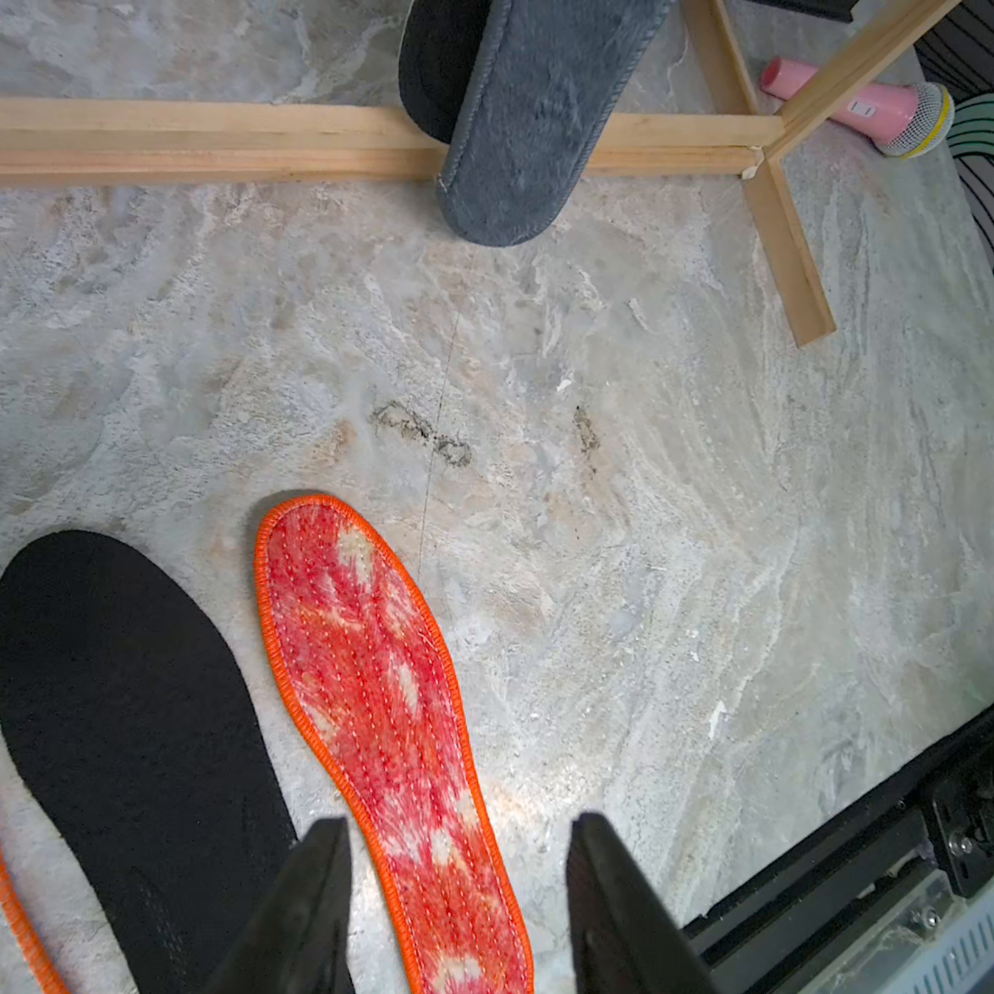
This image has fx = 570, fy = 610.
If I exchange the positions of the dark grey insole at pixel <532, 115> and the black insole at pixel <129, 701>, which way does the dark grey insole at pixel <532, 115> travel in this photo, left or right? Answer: left
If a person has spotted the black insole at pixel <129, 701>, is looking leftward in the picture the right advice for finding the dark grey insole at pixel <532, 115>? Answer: no
